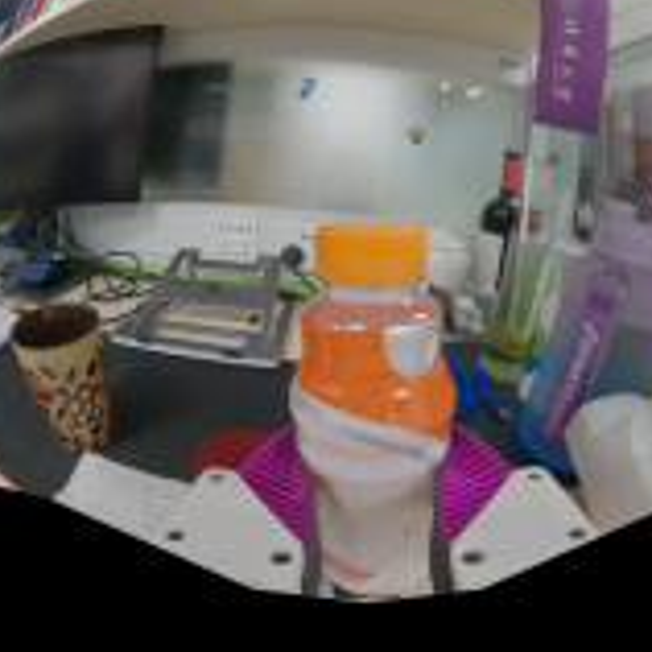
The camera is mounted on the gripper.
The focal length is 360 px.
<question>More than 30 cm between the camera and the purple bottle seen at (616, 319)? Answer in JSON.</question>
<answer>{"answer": false}</answer>
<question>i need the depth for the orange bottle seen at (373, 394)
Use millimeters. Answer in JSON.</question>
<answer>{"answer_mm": 97}</answer>
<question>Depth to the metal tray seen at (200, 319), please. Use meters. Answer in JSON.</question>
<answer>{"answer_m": 0.494}</answer>
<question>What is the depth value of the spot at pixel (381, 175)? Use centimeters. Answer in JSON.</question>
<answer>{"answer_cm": 55.3}</answer>
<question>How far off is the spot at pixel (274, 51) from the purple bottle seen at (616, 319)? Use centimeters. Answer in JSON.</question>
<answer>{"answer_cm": 60.8}</answer>
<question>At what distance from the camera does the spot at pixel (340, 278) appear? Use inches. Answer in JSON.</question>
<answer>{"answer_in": 3.8}</answer>
